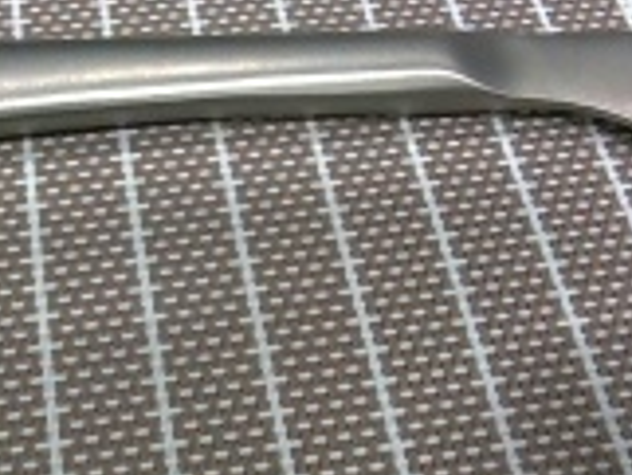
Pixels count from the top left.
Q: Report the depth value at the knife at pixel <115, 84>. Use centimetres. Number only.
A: 11.0
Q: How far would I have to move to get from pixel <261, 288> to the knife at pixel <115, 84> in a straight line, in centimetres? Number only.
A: 3.3
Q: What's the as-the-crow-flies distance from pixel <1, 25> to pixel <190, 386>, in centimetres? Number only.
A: 6.1
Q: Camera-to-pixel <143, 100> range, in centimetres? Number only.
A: 11.1
